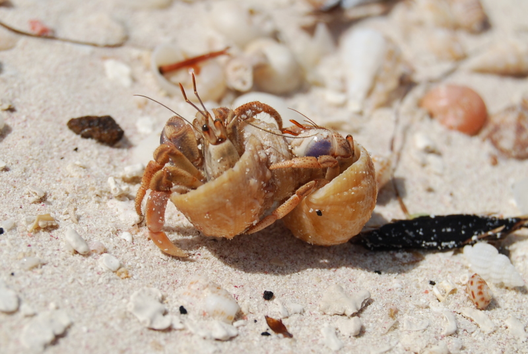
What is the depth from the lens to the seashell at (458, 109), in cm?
42.7
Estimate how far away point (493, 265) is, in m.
0.370
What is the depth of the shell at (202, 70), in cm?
49.7
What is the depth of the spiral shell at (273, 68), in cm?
50.1
